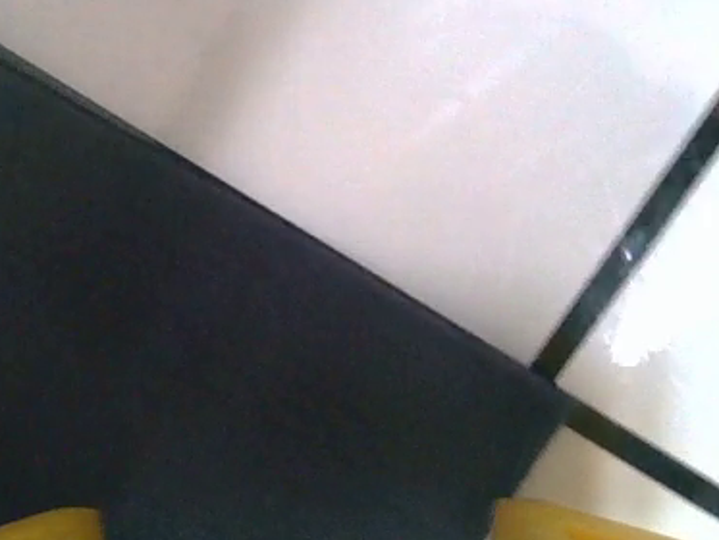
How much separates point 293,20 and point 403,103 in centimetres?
1.7

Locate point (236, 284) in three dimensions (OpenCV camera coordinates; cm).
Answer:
(-1.6, 0.2, 9.5)

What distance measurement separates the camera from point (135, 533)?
0.329 ft

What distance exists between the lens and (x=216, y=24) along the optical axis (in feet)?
0.298

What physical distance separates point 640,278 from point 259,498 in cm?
5.5

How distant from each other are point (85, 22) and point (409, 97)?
1.61 inches

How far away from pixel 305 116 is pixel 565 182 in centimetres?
3.2

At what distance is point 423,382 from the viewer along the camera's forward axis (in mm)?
97

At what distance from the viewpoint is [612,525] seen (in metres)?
0.083

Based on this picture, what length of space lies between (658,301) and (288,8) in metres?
0.057

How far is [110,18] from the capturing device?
0.091 metres

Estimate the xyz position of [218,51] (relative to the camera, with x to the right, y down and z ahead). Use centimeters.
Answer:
(-1.7, -2.7, 9.1)

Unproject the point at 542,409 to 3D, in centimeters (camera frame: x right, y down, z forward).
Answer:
(2.2, 1.7, 9.7)

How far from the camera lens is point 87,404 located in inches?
3.82

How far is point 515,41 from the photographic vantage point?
9.1 cm

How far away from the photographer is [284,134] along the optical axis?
0.093m

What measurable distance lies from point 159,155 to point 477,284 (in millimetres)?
42

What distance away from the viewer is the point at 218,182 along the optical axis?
94 mm
